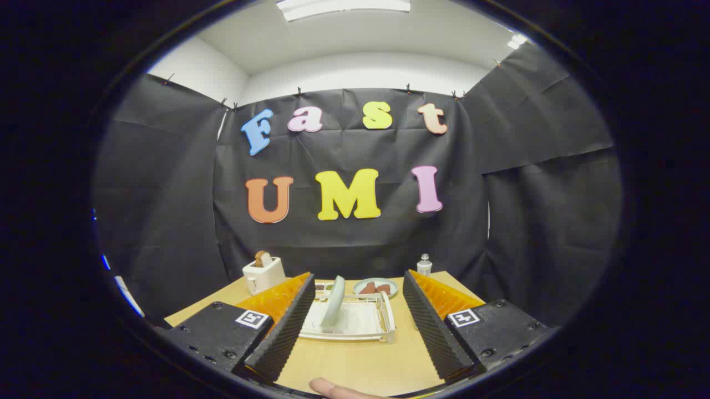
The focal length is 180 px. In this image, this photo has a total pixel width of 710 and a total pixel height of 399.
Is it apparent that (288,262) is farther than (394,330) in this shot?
Yes

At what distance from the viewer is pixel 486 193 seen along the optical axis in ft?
3.073

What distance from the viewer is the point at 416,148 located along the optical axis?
97.7cm

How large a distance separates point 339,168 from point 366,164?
0.150 m

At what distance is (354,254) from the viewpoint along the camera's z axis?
3.075 feet

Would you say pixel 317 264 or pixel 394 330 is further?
pixel 317 264

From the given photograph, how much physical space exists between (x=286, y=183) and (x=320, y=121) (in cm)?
47.9

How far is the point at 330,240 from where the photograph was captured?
940 millimetres

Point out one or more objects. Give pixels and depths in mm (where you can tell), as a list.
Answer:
- plate (333, 301)
- white dish rack (355, 327): 412 mm
- wooden table (355, 360)

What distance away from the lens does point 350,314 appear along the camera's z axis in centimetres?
49.2

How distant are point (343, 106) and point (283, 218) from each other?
0.869 meters

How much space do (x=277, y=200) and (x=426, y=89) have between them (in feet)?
4.564

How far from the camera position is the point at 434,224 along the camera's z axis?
3.124 ft

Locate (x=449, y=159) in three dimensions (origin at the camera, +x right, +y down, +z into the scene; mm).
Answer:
(536, -306, 953)

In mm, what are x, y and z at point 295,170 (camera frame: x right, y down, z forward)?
(-364, -215, 954)

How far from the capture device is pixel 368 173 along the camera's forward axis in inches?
38.24

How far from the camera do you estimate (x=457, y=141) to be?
97.0 centimetres
